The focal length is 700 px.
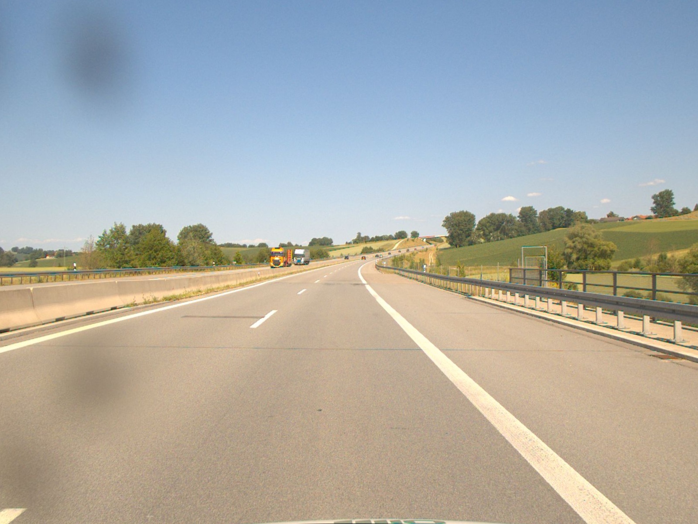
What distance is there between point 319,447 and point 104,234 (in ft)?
257

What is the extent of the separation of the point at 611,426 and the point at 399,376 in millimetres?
3368

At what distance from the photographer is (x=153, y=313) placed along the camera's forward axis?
20713 millimetres

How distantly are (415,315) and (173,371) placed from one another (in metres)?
11.7

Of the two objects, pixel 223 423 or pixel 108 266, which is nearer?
pixel 223 423

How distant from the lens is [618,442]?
607 cm

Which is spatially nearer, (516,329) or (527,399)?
(527,399)

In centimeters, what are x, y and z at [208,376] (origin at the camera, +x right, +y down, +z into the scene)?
(-188, 146, 949)

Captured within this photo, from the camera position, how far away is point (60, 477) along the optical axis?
4954mm

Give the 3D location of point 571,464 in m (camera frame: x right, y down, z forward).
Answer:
(1.72, 1.49, 5.45)

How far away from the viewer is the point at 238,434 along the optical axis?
632 centimetres

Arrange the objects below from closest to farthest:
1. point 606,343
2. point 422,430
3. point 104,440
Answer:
point 104,440, point 422,430, point 606,343

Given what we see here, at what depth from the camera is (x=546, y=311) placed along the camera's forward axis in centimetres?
2075

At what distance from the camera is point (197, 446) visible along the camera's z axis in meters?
5.91

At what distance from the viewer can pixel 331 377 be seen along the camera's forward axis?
31.1ft

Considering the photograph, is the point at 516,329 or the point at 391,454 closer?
the point at 391,454

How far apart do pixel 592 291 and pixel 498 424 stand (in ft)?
49.8

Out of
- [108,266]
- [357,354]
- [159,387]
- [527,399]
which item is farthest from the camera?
[108,266]

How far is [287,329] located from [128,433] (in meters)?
9.91

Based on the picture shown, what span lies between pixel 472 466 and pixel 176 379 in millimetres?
4959

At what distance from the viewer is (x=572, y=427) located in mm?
6628

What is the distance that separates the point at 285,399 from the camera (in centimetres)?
798

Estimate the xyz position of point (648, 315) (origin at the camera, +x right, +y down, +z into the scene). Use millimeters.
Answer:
(6091, 1046, 14320)
